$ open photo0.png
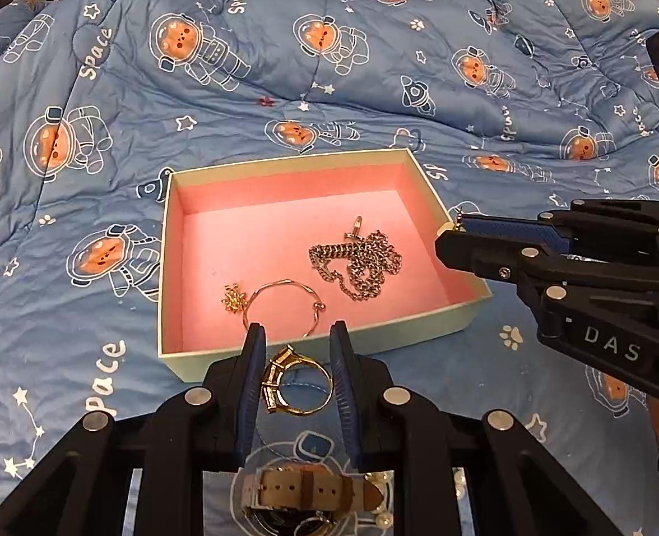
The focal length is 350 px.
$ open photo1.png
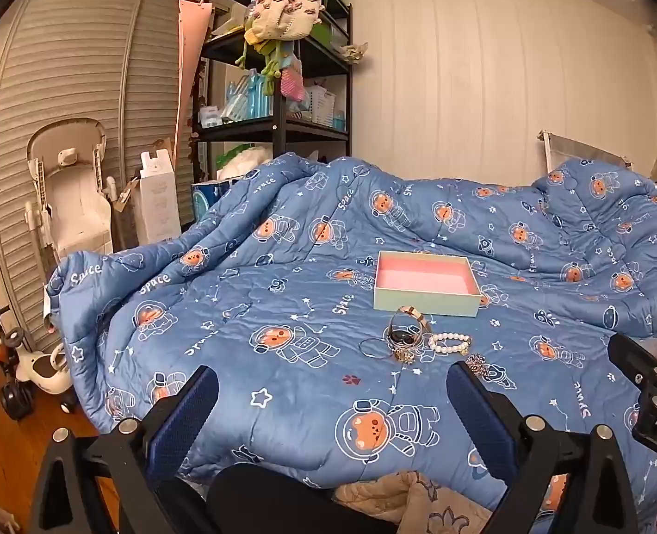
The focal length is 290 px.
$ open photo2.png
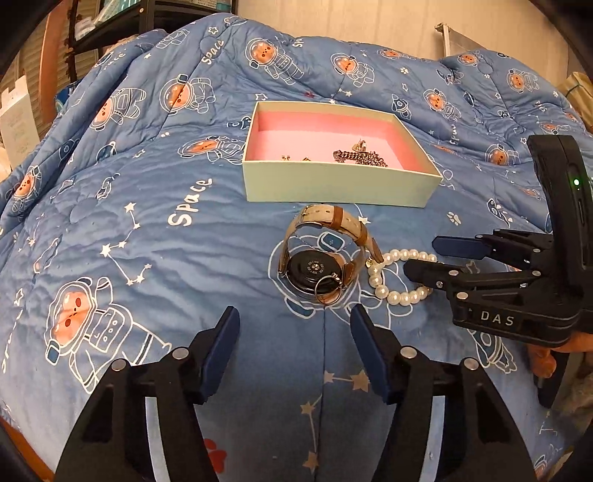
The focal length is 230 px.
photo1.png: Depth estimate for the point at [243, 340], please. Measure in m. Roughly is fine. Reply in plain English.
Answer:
Around 0.40m.
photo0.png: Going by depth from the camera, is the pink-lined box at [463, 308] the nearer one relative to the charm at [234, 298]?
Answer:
Yes
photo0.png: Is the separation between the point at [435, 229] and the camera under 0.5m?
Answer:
Yes
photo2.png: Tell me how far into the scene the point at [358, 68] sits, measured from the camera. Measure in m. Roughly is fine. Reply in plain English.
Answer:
Its depth is about 0.38m.
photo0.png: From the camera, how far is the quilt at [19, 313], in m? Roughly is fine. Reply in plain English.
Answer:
I'd estimate 0.19m.
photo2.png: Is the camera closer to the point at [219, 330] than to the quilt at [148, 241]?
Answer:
Yes
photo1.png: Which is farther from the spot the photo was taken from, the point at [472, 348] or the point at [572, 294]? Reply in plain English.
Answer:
The point at [572, 294] lies farther out.
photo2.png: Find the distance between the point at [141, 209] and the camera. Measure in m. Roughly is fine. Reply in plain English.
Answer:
Its depth is about 0.19m.
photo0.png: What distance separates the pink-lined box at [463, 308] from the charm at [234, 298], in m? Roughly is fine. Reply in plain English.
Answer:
Close to 0.15m.
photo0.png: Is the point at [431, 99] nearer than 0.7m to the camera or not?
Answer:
Yes
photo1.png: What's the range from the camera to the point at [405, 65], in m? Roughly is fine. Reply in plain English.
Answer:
About 1.33m from the camera.
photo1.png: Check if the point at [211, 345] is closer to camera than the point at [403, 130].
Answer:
Yes
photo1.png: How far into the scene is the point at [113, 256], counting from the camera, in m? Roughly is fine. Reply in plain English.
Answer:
It's 0.45m away.
